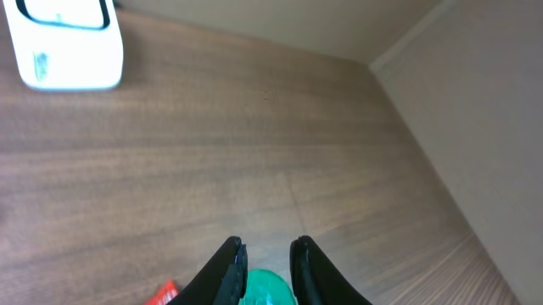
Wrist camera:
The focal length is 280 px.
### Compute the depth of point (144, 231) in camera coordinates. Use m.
It's 0.265 m away.

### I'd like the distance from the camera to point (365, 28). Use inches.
It's roughly 25.4 in from the lens.

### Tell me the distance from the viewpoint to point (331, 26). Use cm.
60.0 cm from the camera.

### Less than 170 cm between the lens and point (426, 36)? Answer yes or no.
yes

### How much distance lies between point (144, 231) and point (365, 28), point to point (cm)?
63.1 cm or so.

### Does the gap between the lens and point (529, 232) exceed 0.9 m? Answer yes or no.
no

